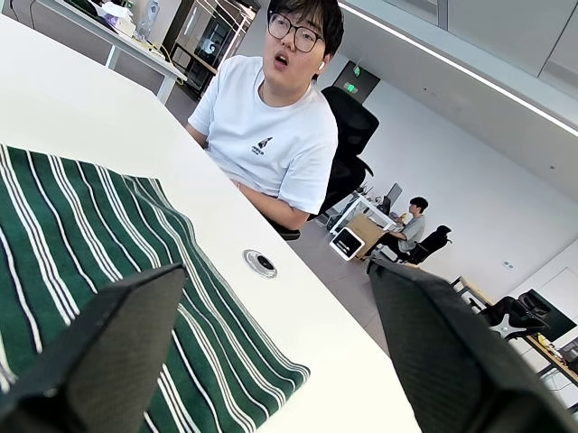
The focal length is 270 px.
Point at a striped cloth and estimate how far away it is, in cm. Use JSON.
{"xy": [83, 225], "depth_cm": 23.9}
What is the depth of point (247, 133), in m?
0.847
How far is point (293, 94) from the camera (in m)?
0.814
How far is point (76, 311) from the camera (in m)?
0.175
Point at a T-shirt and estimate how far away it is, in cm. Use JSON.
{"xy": [275, 149], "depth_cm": 83.5}
